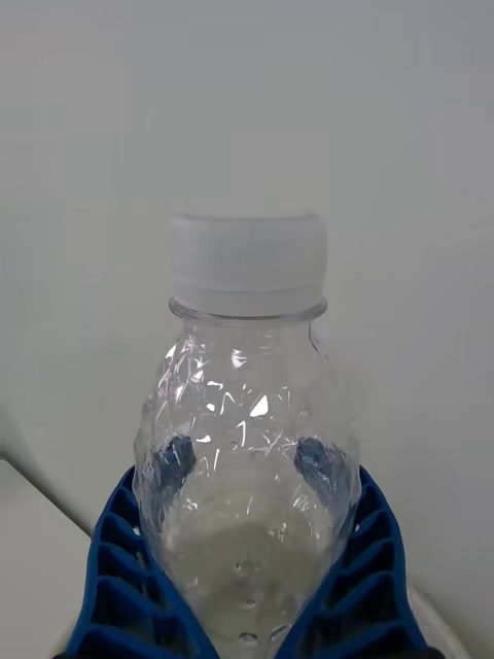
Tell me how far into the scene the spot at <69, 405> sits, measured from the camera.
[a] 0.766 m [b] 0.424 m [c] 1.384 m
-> b
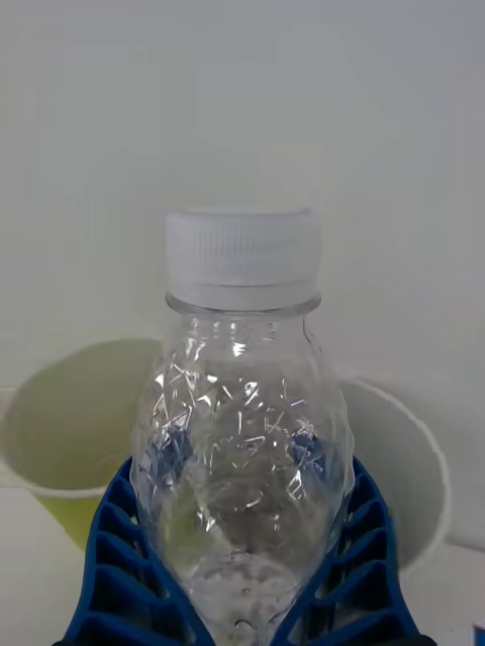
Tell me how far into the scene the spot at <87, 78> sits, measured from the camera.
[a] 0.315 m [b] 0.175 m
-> a
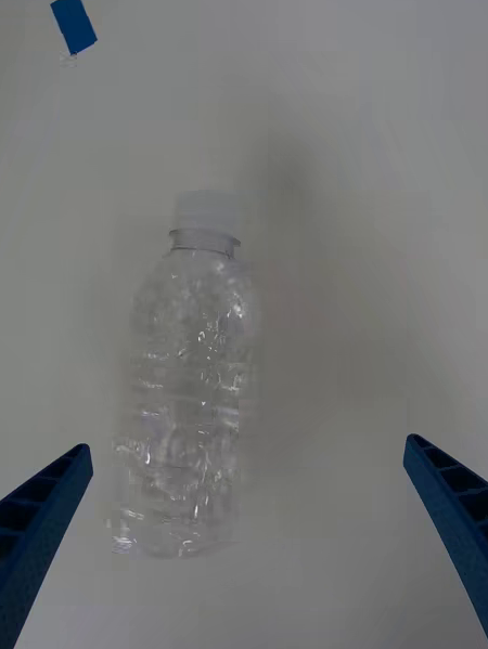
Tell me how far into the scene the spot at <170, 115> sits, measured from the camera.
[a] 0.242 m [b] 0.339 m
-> a
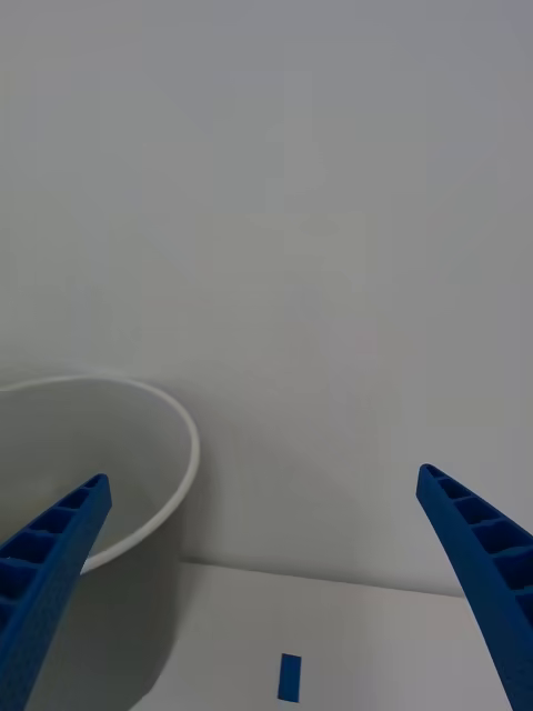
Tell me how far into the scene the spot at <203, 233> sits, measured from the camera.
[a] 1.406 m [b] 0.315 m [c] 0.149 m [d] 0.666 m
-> b
